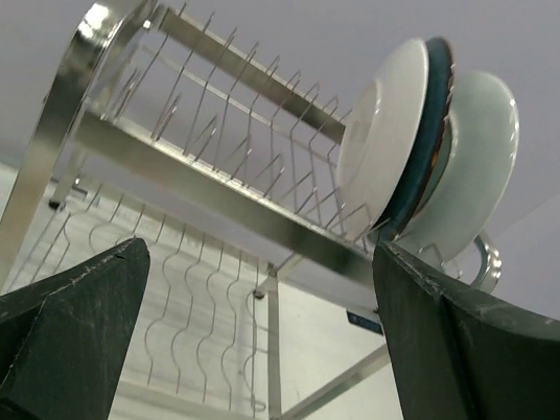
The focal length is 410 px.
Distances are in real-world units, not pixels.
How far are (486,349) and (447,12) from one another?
598mm

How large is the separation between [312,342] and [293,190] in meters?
0.296

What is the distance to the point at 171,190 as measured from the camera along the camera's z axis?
0.953 feet

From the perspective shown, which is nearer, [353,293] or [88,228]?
[88,228]

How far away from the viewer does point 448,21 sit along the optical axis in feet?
1.846

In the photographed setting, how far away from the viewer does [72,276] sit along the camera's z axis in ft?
0.340

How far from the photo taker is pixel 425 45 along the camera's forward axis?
35.5 cm

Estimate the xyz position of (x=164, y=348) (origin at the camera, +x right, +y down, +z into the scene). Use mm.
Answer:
(-166, 199, 588)

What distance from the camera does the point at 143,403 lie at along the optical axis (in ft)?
1.708

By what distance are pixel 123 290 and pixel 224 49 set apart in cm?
39.9

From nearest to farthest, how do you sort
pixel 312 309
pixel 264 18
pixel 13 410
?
1. pixel 13 410
2. pixel 264 18
3. pixel 312 309

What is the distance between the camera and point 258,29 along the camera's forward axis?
546 mm

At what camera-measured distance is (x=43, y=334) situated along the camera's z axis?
0.277ft

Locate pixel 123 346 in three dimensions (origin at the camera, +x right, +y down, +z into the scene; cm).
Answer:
(-4.9, 4.3, 12.9)

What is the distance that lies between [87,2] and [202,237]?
14.93 inches

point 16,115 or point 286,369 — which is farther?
point 286,369

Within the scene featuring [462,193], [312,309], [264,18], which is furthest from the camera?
[312,309]

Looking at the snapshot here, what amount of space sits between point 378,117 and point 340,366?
0.573 m

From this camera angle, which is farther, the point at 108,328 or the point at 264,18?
the point at 264,18

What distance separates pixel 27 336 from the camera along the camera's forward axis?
79mm

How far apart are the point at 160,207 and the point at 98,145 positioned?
42.5cm

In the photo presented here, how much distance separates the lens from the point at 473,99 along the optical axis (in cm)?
37.9

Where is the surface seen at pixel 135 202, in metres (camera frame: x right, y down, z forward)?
(-0.234, -0.013, 0.659)
